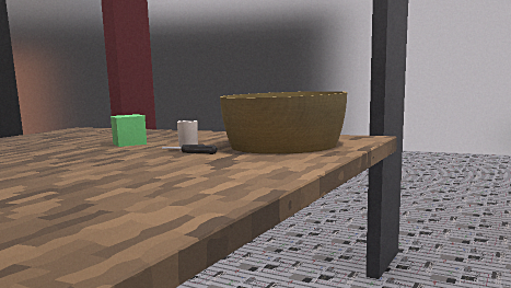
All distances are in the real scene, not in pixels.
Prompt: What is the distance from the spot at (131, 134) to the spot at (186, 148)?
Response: approximately 18.0 centimeters

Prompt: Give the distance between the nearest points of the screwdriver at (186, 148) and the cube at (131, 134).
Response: approximately 12.4 centimeters

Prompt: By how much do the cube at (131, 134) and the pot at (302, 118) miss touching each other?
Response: approximately 17.1 centimeters

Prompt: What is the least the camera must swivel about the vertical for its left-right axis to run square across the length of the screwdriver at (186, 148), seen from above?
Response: approximately 66 degrees

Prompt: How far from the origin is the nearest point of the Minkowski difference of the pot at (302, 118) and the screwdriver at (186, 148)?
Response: approximately 3.5 centimeters

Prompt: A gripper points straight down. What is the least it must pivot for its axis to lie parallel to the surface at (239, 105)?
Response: approximately 3 degrees

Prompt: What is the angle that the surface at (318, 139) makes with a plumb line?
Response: approximately 16 degrees

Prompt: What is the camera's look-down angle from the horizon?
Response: approximately 8 degrees

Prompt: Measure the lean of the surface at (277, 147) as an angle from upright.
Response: approximately 18 degrees

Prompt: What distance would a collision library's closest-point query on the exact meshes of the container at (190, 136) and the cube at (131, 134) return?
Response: approximately 12.3 centimeters

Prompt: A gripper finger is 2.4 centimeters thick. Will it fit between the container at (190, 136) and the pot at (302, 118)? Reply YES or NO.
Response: YES

